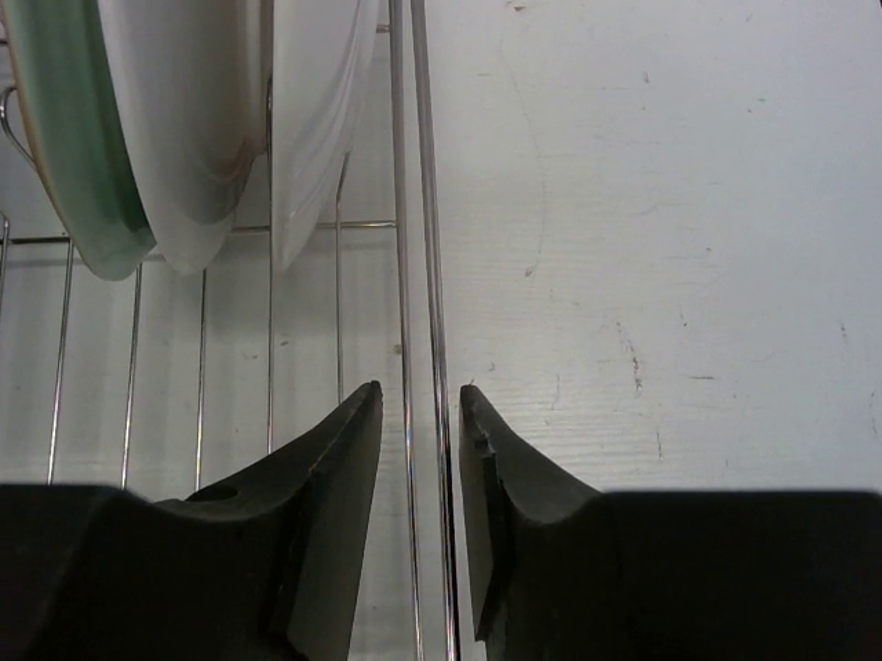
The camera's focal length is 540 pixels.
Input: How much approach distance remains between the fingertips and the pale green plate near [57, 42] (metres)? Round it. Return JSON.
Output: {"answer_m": 0.04}
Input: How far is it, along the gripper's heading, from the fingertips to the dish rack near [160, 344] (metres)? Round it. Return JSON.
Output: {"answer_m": 0.08}
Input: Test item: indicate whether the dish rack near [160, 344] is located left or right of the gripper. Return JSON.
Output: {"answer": "left"}
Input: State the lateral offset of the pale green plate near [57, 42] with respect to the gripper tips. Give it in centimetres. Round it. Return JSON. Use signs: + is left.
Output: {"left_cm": 8}
